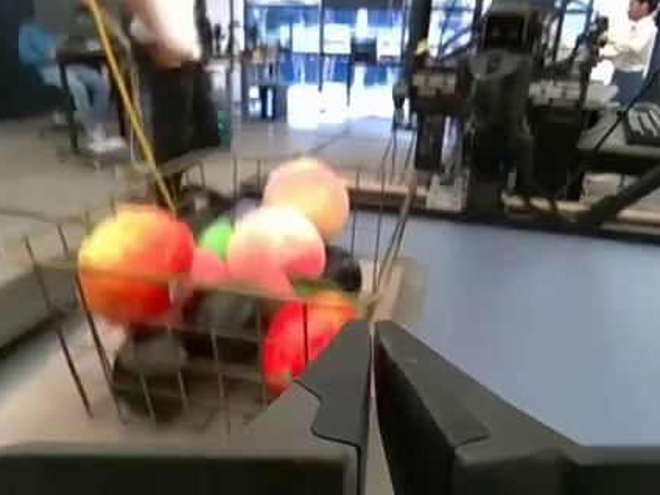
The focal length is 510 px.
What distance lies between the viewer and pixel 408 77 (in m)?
0.56

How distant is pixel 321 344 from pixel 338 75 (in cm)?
492.0

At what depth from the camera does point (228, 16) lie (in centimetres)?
470.1

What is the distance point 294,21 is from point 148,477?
5203 millimetres

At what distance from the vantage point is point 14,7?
4.80 meters

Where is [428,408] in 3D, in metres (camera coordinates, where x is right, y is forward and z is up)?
(0.013, 0.066, -0.021)

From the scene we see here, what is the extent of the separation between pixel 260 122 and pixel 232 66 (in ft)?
1.90

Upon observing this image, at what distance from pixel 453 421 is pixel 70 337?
436 millimetres

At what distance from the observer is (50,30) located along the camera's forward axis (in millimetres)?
4534

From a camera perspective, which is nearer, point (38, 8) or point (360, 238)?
point (360, 238)

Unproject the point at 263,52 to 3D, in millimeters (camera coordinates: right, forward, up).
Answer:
(-636, 4845, 1866)

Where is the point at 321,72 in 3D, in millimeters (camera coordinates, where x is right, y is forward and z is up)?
(-86, 4928, 1697)

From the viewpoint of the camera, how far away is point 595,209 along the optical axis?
0.70 m

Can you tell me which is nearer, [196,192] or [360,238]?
[360,238]

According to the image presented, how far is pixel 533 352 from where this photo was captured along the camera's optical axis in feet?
1.43

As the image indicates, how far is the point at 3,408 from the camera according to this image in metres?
0.34

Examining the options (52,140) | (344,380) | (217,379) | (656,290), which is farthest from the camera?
(52,140)

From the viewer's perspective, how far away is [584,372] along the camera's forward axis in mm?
413

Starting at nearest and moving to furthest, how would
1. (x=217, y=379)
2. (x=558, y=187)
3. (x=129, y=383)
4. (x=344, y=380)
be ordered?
(x=344, y=380)
(x=129, y=383)
(x=217, y=379)
(x=558, y=187)

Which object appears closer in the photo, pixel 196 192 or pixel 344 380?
pixel 344 380

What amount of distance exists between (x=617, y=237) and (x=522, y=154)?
17.7 cm

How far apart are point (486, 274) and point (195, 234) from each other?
0.37 meters

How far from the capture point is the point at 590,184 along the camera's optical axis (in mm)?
1040
